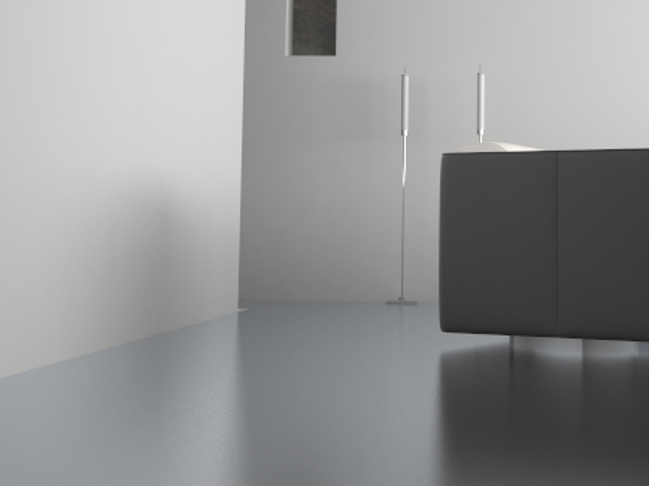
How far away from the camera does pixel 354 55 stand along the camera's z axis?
794cm

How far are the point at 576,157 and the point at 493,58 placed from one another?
146 inches

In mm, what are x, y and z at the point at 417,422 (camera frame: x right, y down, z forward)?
(182, 347, 2594)

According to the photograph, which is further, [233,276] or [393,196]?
[393,196]

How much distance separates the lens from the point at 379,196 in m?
7.92

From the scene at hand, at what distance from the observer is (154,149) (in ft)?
15.9

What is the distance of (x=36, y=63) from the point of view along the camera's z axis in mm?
3559

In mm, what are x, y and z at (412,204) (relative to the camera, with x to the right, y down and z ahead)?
(531, -231, 7901)

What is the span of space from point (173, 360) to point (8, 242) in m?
0.72

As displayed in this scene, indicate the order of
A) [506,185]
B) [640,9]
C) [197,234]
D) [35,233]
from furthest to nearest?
[640,9] → [197,234] → [506,185] → [35,233]

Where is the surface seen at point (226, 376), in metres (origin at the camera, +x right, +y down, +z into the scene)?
(-0.25, 0.34, 3.46)

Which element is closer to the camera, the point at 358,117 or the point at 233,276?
the point at 233,276

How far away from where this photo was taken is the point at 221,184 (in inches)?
241

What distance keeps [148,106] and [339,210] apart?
10.8 ft

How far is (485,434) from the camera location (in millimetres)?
2436

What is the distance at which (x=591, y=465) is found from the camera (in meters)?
2.10

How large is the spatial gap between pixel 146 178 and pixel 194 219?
82 centimetres

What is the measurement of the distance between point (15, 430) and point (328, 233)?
18.1 ft

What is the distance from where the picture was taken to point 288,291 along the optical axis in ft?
26.2

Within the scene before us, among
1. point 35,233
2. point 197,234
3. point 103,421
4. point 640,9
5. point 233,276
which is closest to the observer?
point 103,421

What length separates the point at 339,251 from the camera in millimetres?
7952

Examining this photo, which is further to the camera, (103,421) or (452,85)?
(452,85)

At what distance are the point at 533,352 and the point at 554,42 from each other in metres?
3.92
